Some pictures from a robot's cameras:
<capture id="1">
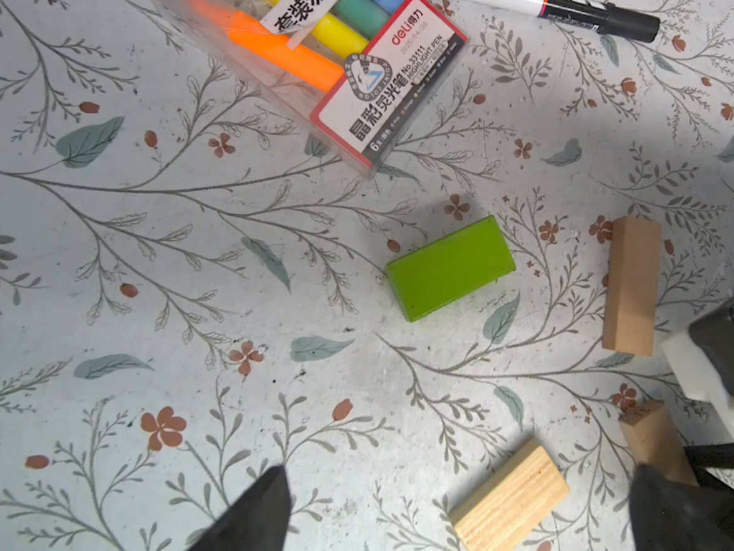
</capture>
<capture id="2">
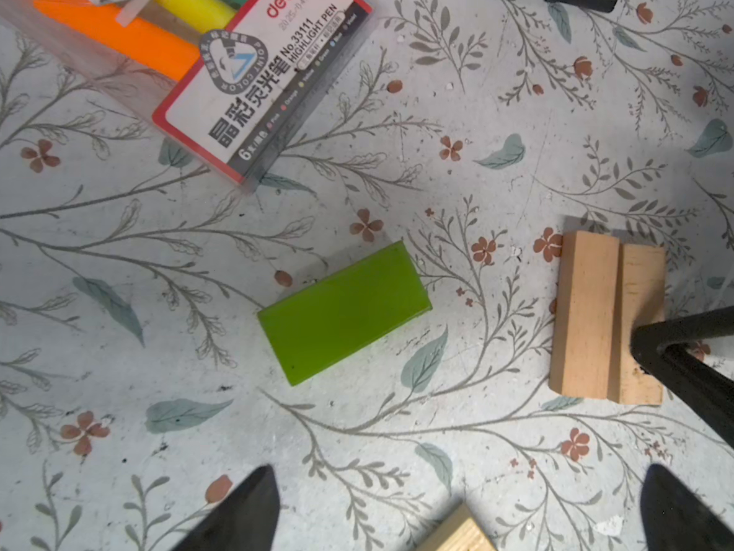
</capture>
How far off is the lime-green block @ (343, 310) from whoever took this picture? Depth: 6.7 in.
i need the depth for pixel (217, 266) Looks like 7.8 in.
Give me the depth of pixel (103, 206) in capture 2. Approximately 7.8 in.
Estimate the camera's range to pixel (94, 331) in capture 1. Somewhere near 9.2 in.
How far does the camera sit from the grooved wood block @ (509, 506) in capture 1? The grooved wood block @ (509, 506) in capture 1 sits about 8.4 in away.
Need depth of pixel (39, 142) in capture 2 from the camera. I'd say 7.8 in.
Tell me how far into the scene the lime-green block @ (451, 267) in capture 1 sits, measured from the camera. Its depth is about 8.1 in.
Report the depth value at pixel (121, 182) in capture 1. Estimated at 9.4 in.
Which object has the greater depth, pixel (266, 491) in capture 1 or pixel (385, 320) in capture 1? Pixel (385, 320) in capture 1 is the farther one.
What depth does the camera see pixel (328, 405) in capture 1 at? 9.1 in.
